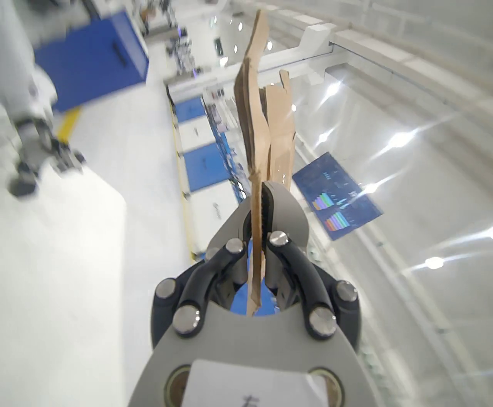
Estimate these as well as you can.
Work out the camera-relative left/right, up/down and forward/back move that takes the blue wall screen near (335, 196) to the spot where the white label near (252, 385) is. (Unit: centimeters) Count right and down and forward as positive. (-189.7, +5.7, -424.1)
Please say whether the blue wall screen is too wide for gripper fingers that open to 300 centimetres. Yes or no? No
